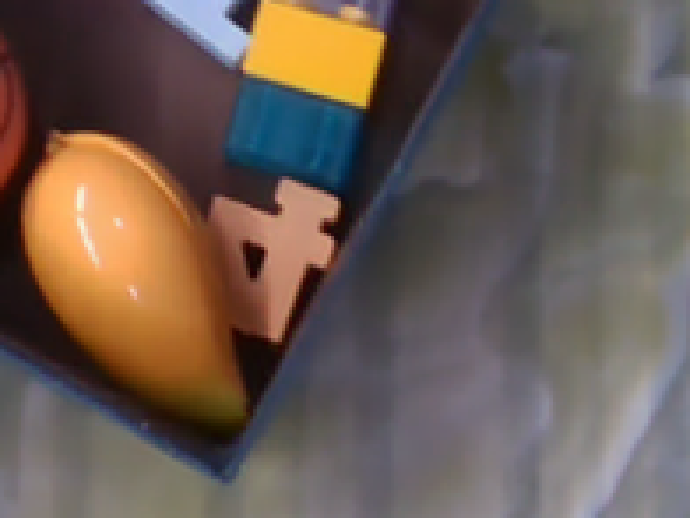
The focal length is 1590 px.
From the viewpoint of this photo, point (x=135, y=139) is 42 cm away.
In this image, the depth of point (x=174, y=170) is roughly 42 cm.
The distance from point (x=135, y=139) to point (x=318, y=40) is 6 cm.
